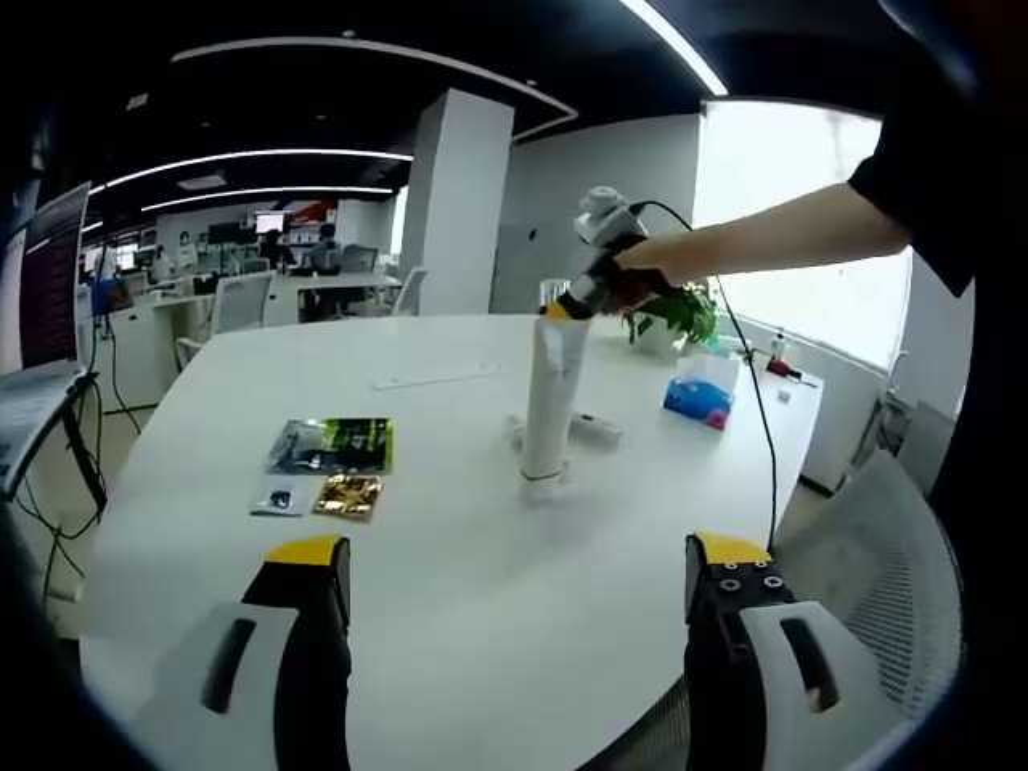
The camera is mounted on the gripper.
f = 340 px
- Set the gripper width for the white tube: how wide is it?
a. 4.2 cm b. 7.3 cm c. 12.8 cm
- a
